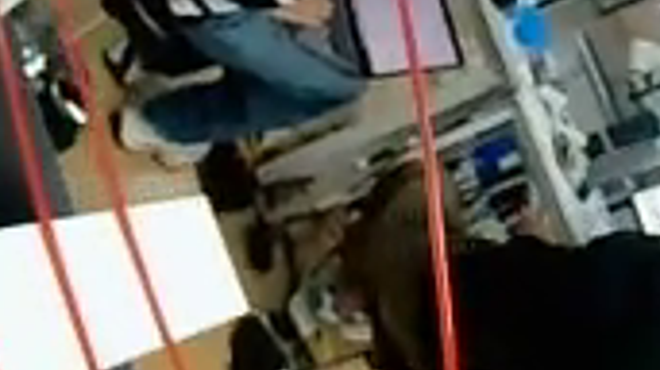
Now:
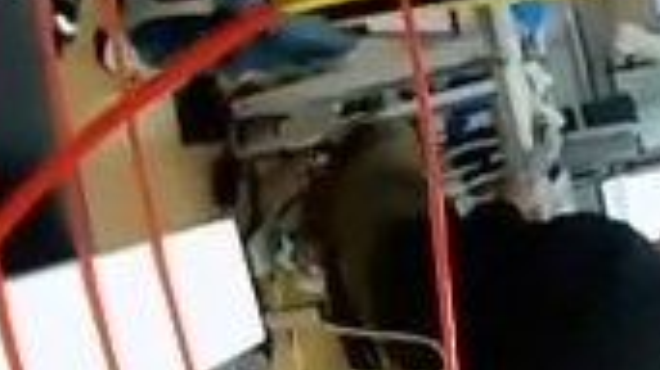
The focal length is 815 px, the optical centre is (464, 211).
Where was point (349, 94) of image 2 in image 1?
[370, 145]
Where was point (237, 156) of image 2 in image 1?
[268, 220]
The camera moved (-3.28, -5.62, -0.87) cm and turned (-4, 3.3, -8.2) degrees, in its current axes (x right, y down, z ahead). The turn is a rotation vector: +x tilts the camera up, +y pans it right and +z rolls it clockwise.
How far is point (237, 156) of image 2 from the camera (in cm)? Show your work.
In image 1: (268, 220)
Lens distortion: too large to triangulate
Depth ≈ 202.0 cm
